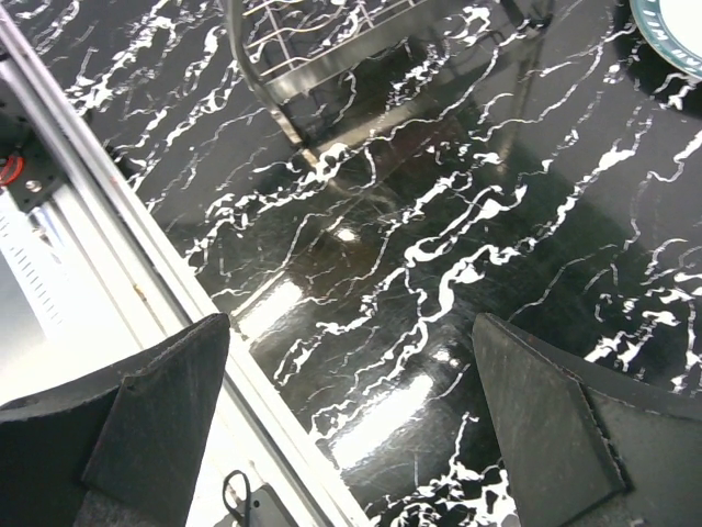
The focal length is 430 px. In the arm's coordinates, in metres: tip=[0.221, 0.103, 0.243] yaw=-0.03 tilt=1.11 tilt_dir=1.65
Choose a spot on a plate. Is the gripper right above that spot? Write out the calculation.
Plate: pixel (669, 22)
Where the gripper would land: (412, 349)
Gap right in the picture ≈ 0.230 m
Gap up in the picture ≈ 0.268 m
Picture right, in the arm's axes = (cos(yaw), sin(yaw)) = (cos(-0.03), sin(-0.03)) = (1.000, -0.030)
Picture up, in the arm's axes = (-sin(yaw), cos(yaw)) = (0.030, 1.000)
Move = gap right × picture right + gap up × picture up = 0.230 × (1.000, -0.030) + 0.268 × (0.030, 1.000) = (0.238, 0.261) m
New position = tip + move = (0.221, 0.103) + (0.238, 0.261) = (0.459, 0.364) m
Distance to move = √(0.238² + 0.261²) = 0.353 m
Lined up (within 0.02 m)? 0.353 ≥ 0.02, so no
